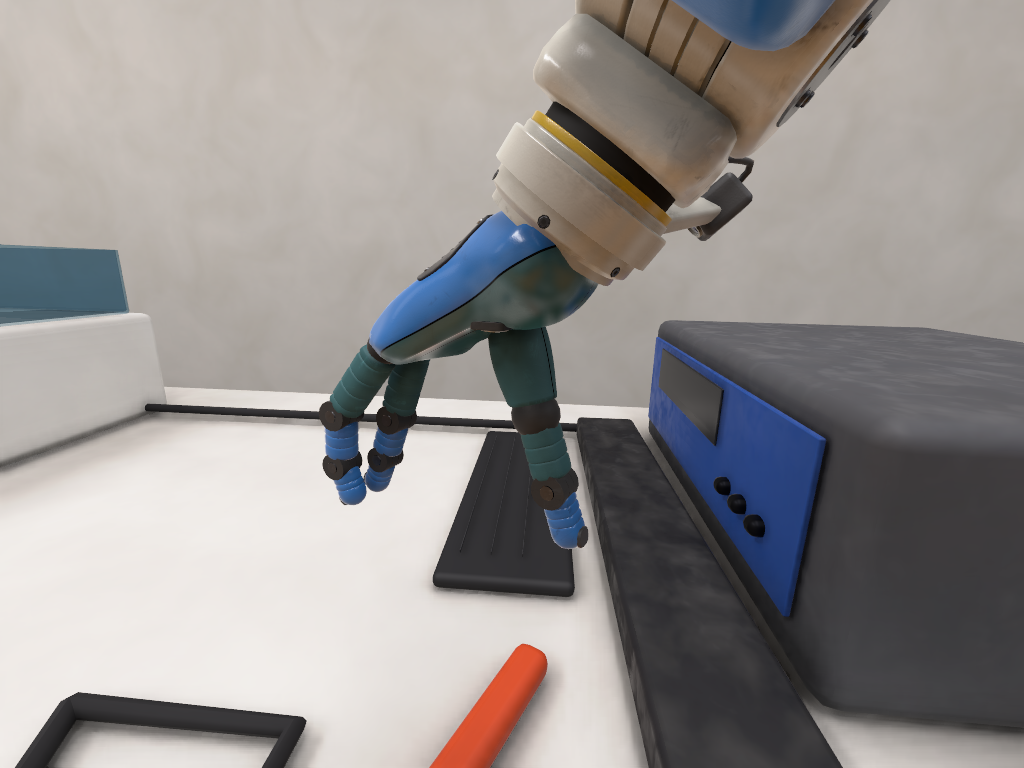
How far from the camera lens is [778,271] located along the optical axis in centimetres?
207.1

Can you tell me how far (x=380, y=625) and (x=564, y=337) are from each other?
1.91 m

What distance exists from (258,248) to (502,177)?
253.2 centimetres

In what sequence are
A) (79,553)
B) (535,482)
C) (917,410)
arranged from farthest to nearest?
(79,553), (917,410), (535,482)

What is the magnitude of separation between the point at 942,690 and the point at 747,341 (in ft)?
1.30

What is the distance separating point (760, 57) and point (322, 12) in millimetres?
2583

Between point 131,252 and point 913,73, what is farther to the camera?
point 131,252

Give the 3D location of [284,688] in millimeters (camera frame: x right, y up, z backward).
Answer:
(-182, -243, -355)

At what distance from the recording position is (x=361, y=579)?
1.578 ft

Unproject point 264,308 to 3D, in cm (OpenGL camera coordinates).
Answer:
(-128.9, 39.3, -231.8)

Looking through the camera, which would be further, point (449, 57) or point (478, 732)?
point (449, 57)

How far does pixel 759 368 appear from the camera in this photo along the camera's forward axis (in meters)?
0.46

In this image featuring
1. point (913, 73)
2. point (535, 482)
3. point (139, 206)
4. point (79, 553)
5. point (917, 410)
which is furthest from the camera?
point (139, 206)

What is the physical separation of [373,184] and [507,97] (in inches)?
28.82

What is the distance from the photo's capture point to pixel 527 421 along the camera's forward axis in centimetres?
19.6

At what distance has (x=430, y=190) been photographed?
2108 millimetres

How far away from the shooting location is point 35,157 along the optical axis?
222.2 cm

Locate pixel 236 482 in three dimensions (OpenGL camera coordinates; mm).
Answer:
(-426, -152, -688)

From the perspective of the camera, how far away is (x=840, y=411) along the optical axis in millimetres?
329

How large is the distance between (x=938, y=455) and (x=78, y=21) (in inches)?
131.92

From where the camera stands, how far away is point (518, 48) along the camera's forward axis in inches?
76.19

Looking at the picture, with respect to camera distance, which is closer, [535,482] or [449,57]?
[535,482]

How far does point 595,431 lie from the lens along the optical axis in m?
0.81
